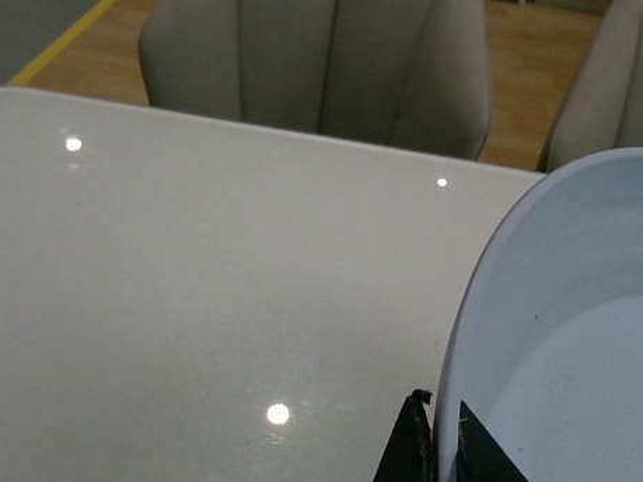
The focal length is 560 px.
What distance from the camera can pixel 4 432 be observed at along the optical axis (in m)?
0.397

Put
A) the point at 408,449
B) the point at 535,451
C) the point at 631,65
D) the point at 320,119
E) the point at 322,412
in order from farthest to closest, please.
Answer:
the point at 320,119
the point at 631,65
the point at 322,412
the point at 535,451
the point at 408,449

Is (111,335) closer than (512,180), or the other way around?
(111,335)

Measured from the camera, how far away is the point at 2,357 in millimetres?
438

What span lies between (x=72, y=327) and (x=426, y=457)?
440 millimetres

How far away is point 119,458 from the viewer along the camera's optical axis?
1.261 ft

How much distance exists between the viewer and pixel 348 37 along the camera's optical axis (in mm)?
789

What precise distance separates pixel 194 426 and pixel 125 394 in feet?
0.195

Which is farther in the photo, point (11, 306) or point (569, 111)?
point (569, 111)

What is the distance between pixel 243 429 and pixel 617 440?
1.048 ft

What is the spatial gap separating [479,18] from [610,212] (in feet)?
2.157

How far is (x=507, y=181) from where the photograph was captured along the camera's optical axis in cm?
62.8

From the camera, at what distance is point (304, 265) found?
521 mm

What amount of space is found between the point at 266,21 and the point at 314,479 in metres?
0.644

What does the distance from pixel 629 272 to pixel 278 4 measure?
742 millimetres

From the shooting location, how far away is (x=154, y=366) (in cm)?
43.7

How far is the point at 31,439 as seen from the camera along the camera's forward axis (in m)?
0.393

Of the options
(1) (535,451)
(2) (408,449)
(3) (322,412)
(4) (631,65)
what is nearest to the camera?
(2) (408,449)

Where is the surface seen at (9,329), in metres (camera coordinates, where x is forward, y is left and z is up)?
(0.457, 0.247, -0.071)

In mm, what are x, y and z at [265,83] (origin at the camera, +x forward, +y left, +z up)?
(849, 81, 231)

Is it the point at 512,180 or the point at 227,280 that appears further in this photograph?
the point at 512,180

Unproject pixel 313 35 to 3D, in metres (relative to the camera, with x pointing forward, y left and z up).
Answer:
(0.807, 0.010, 0.287)

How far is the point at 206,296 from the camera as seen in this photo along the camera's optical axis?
48.9 cm
